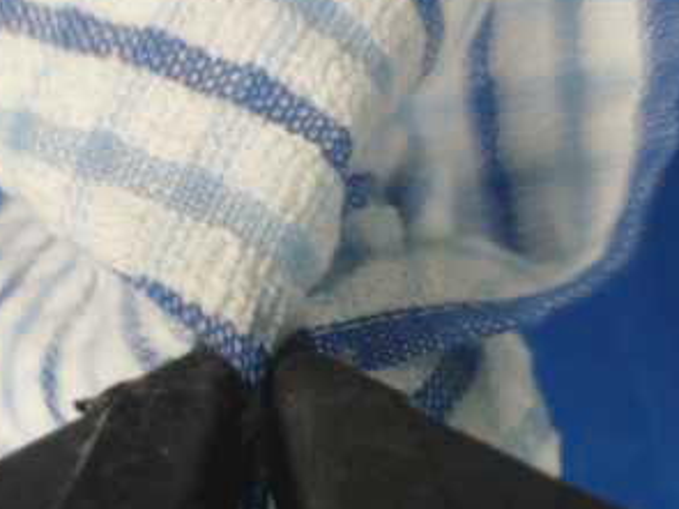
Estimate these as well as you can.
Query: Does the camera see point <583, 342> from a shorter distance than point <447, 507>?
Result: no
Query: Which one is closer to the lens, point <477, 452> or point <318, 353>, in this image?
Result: point <477, 452>
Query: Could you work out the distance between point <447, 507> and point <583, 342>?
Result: roughly 30.7 cm
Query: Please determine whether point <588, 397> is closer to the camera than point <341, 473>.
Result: no
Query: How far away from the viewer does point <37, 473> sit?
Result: roughly 10.6 cm
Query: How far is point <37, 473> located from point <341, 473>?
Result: roughly 2.2 cm
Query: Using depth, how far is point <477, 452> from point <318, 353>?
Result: roughly 3.9 cm
